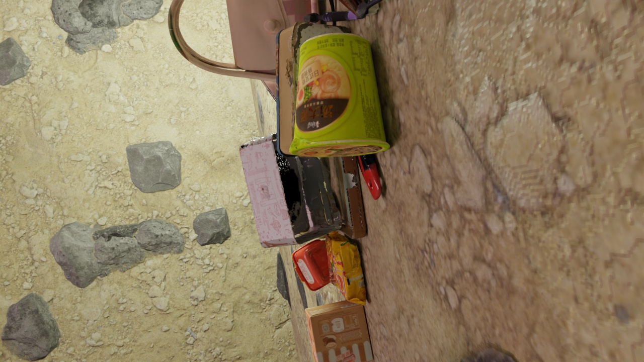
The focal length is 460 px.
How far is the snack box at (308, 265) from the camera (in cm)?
91.1
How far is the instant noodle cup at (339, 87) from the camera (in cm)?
51.9
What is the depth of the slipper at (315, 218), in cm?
91.5
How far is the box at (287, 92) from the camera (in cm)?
60.4
